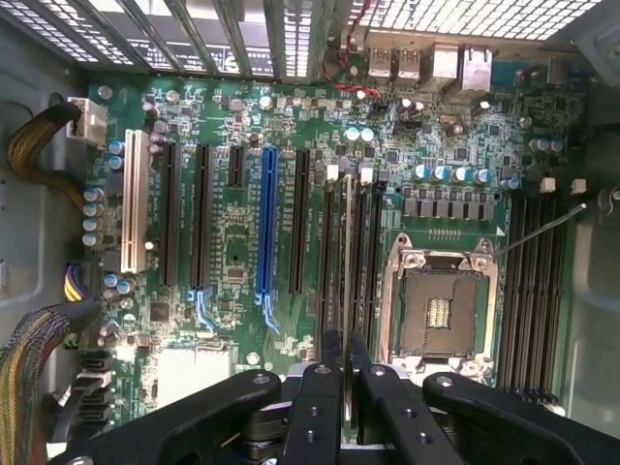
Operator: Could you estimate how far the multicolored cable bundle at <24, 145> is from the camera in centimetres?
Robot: 16.8 centimetres.
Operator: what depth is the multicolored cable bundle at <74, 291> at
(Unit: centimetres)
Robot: 20.3 centimetres.
